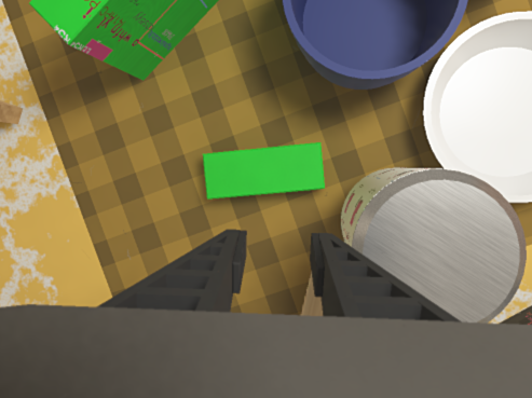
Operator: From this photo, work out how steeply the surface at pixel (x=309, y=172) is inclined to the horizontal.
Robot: 0 deg
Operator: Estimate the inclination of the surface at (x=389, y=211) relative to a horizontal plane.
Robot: 0 deg
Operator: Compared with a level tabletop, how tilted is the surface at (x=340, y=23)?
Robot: 0 deg
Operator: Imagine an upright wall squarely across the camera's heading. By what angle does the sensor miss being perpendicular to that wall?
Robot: 8 deg
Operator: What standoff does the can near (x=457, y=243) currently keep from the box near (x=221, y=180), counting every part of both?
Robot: 1.5 centimetres
